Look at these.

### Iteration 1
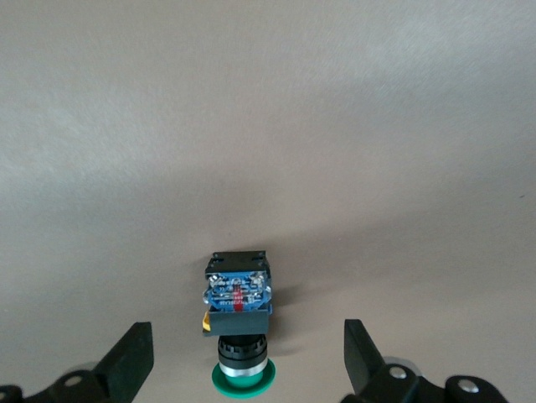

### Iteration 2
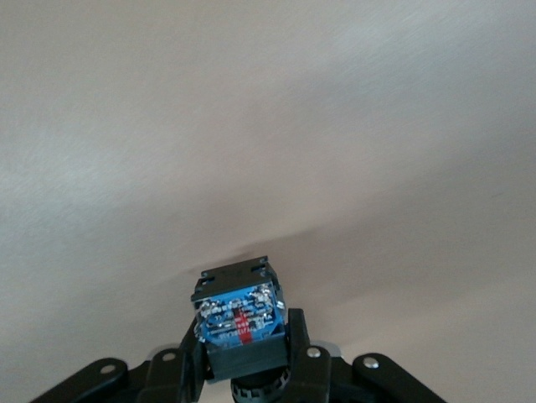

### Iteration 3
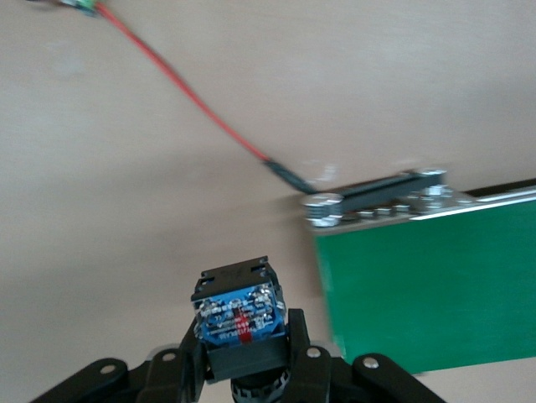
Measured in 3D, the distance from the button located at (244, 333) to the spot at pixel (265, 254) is 211mm.
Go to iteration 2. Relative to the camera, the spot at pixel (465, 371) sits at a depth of 202mm.
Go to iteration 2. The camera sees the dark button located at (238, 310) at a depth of 127mm.
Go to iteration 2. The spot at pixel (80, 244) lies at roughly 171mm from the camera.
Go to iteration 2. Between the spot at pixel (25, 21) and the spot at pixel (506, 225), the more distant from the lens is the spot at pixel (506, 225).
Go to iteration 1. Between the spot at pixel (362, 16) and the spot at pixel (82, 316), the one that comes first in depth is the spot at pixel (362, 16).
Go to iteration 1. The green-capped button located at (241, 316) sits 175mm from the camera.
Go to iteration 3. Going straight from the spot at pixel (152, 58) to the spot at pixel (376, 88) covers 201mm.
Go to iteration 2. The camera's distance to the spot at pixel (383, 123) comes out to 167mm.
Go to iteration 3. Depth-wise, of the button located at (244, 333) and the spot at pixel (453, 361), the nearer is the button located at (244, 333).
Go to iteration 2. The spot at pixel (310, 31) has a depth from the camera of 156mm.
